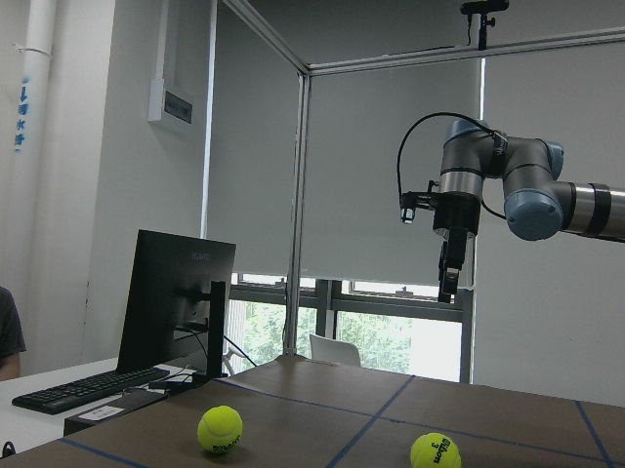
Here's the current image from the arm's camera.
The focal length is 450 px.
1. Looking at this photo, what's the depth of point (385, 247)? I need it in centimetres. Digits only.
261.2
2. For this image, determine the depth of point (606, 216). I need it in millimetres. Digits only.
634
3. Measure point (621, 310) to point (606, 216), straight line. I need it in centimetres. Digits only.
176.6
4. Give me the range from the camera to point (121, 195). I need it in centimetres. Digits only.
239.4
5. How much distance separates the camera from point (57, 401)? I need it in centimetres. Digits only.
111.8
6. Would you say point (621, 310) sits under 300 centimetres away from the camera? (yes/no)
Yes
